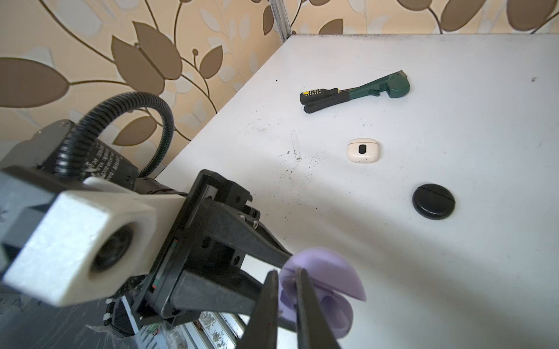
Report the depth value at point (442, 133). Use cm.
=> Close to 34.2 cm.
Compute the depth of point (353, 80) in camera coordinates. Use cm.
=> About 49.0 cm from the camera.
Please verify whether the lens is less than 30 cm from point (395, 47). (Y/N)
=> N
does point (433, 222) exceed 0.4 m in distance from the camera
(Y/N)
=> N
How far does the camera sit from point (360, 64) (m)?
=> Its depth is about 0.516 m.
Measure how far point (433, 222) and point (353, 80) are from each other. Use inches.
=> 13.9 in or so.
